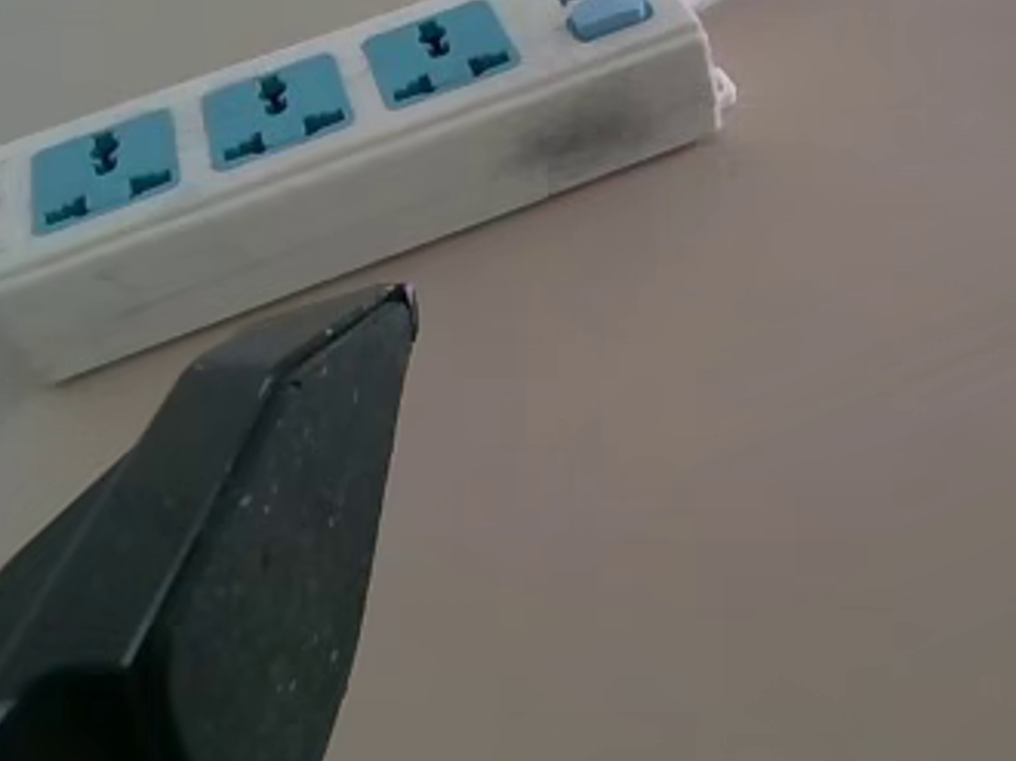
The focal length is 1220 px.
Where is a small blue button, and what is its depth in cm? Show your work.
Location: (623, 7)
Edges: (571, 24), (644, 0)
Apparent span = sqrt((644 - 571)**2 + (24 - 0)**2) = 77 px
Real span ~ 1.9 cm
Depth = focal length * real span / apparent span = 1220 * 1.9 / 77 = 30.1 cm
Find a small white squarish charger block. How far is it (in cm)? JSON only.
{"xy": [152, 217], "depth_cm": 26.6}
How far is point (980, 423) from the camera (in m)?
0.248
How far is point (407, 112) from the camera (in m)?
0.281
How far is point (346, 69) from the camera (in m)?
0.294
